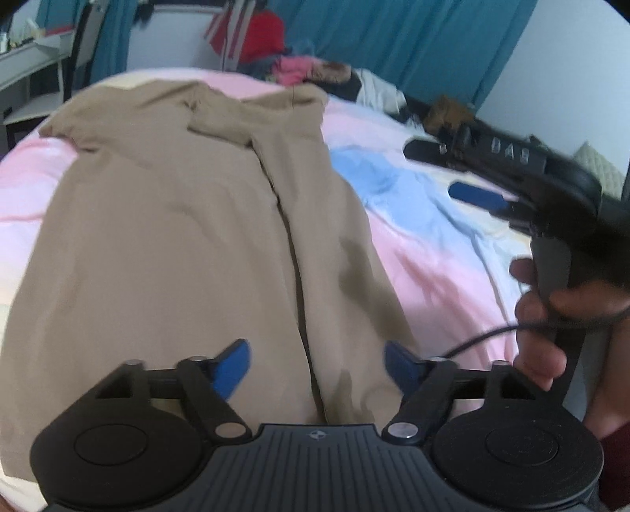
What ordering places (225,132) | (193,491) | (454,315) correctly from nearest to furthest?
1. (193,491)
2. (454,315)
3. (225,132)

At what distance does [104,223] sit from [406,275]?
12.36 inches

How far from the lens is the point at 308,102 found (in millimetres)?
483

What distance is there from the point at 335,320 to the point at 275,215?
12.5 centimetres

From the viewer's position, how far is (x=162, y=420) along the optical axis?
0.058m

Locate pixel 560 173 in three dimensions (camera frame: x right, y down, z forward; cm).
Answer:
(12.0, -5.0, 10.2)

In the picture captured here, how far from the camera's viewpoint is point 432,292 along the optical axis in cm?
31.5

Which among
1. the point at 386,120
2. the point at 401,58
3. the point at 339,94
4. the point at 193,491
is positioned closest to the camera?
the point at 193,491

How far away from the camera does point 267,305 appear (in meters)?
0.223

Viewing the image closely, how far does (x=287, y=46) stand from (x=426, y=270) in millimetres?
1538

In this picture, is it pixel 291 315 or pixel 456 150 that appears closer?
pixel 456 150

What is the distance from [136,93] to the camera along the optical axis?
353 millimetres

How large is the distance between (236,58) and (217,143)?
111.7 centimetres

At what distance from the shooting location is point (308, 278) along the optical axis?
0.813 ft

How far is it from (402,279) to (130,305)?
263 millimetres

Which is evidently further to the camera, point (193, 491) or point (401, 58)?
point (401, 58)

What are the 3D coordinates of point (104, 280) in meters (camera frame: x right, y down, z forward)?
(-0.165, 0.005, 0.186)

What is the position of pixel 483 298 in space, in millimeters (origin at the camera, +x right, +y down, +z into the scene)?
(217, 32, 341)

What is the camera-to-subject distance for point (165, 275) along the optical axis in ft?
0.676

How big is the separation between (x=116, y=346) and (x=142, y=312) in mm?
33

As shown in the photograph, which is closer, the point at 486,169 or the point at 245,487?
the point at 245,487

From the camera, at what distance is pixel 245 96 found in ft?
1.698

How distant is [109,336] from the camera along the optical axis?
164 millimetres
